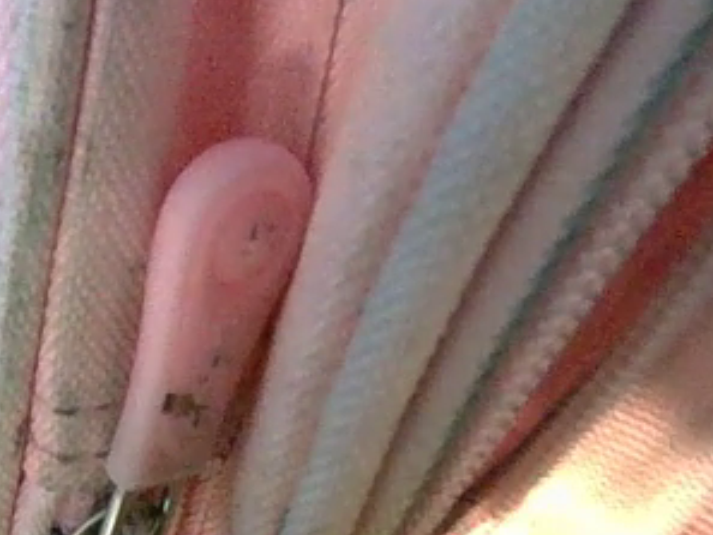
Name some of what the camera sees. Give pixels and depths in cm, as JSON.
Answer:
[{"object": "bag", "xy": [332, 533], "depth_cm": 7.2}]

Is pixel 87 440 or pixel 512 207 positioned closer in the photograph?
pixel 512 207

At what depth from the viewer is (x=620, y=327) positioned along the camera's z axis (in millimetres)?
77

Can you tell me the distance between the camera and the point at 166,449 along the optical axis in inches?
3.38

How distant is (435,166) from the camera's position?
6.5 centimetres

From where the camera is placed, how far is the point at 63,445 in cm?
8.8

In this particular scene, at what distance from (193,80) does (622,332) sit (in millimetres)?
41

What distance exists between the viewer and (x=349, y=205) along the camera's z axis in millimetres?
70

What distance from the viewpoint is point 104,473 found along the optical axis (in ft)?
0.294

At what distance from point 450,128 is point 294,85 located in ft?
0.074

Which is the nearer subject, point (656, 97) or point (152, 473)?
point (656, 97)

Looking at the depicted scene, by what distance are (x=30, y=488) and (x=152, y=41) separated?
4.5 centimetres

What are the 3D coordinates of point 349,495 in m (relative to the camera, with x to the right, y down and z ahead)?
(-0.001, 0.017, 0.071)

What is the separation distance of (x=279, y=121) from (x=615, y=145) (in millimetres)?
31

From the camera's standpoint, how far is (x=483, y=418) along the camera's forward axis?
0.074 metres

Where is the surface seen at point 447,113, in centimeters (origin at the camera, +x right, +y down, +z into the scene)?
(0.6, -1.0, 6.6)

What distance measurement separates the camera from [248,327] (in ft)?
0.267
